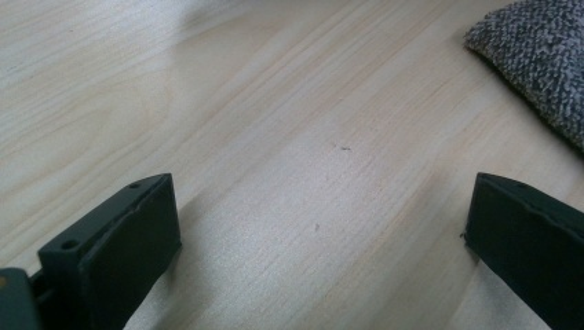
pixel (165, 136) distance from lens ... 4.5 inches
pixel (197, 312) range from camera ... 3.4 inches
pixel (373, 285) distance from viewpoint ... 3.6 inches
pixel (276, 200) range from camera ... 4.1 inches
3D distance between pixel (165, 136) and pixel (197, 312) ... 2.5 inches
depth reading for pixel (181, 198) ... 4.0 inches
